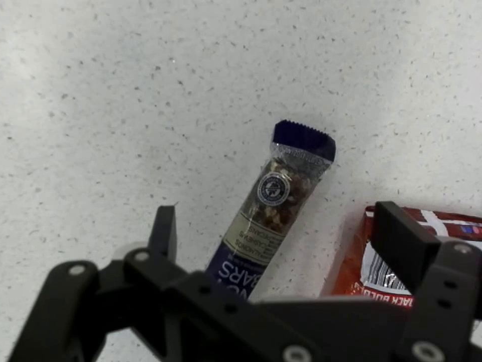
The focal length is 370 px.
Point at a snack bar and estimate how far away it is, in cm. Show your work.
Position in the image: (264, 223)
Edge pixels: (246, 197), (295, 220)
Span in the image = √((295 - 246)² + (220 - 197)²) = 54 px
True span ≈ 3.4 cm
Depth = focal length × true span / span in the image = 370 × 3.4 / 54 = 23.3 cm
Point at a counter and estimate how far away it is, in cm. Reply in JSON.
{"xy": [56, 136], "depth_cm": 20.1}
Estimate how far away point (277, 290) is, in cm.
26.7
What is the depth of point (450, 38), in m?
0.231
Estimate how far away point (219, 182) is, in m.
0.230
